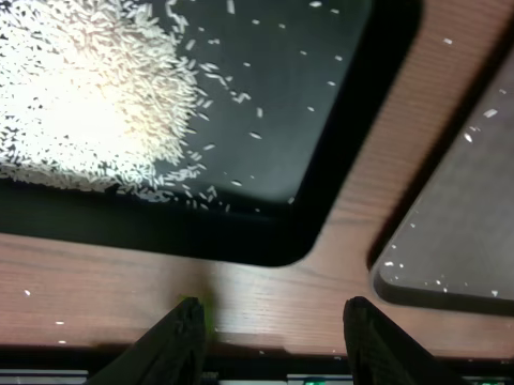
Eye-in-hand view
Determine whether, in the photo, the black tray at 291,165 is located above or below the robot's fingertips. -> In the photo, the black tray at 291,165 is above the robot's fingertips.
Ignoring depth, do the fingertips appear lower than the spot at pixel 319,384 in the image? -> No.
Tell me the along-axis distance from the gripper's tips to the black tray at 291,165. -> 0.151 metres from the fingertips.
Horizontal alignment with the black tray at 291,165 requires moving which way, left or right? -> It's right for the black tray at 291,165.
